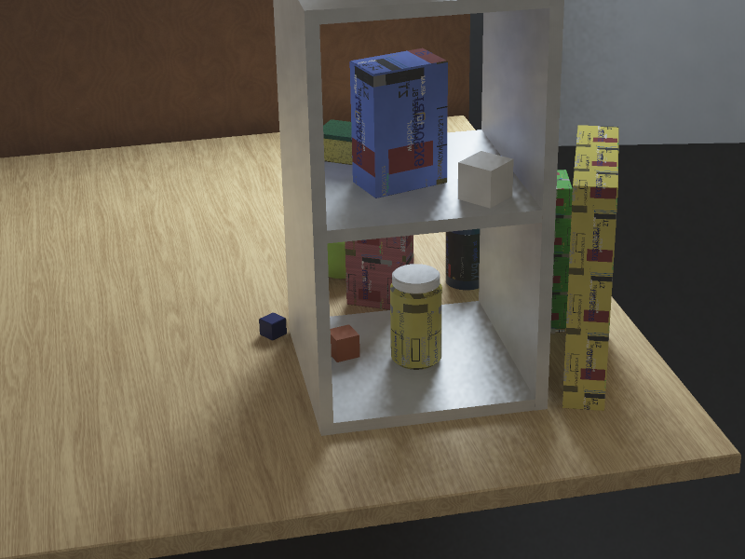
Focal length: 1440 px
Does the cube @ (x=345, y=343) lie beyond 1 m of the camera? (Y/N)
Y

How far away from the viewer does the box @ (x=590, y=266) sit? Round it.
about 1.8 m

Which is closer: the surface at (x=368, y=394), the surface at (x=105, y=290)?
the surface at (x=368, y=394)

What depth would a depth sensor at the camera report for the surface at (x=454, y=289)? Round it.
about 2.2 m

How far from the camera would you say the surface at (x=302, y=340) is? Round it.
about 1.9 m

From the box @ (x=590, y=266), how far is the cube @ (x=345, y=343)? Round it.
about 0.4 m

